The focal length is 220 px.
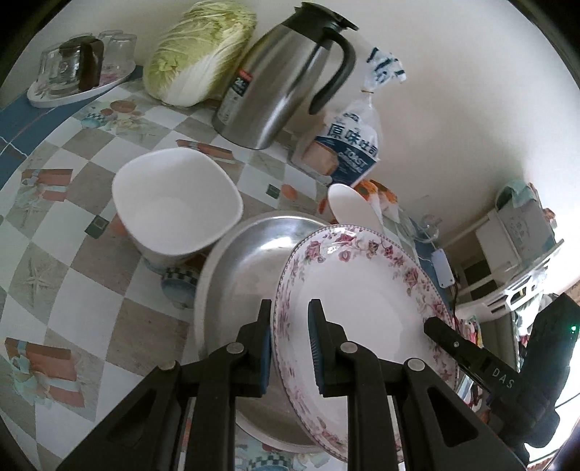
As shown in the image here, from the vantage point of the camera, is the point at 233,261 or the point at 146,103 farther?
the point at 146,103

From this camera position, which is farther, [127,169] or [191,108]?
[191,108]

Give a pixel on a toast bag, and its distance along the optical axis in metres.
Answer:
[344,145], 0.339 metres

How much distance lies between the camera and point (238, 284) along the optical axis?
0.624 feet

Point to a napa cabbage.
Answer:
(199,54)

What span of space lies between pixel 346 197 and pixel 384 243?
0.565ft

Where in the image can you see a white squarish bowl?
(178, 203)

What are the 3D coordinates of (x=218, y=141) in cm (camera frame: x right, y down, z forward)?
(-11.4, -17.4, 31.6)

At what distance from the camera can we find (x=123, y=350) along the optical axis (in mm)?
132

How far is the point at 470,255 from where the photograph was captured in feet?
2.477

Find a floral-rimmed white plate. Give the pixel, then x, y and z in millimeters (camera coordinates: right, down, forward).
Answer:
(366, 290), at (64, 34, 172)

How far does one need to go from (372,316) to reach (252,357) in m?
0.118

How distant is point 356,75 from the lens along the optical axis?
344 millimetres

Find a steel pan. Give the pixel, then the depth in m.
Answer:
(250, 261), 0.203 m

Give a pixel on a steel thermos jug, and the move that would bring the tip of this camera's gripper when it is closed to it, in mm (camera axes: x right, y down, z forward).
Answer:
(283, 80), offset (-8, -284, 129)

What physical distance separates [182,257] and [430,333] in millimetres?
218

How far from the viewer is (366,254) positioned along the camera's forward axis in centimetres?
18.5

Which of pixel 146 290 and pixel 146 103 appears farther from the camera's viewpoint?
pixel 146 103

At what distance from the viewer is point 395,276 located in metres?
0.191

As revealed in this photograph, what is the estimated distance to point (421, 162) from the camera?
1.595 ft

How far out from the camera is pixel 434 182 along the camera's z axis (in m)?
0.525

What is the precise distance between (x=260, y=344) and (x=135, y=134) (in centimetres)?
32.4

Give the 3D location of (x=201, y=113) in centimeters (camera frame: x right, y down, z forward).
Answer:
(-16.0, -24.7, 32.9)
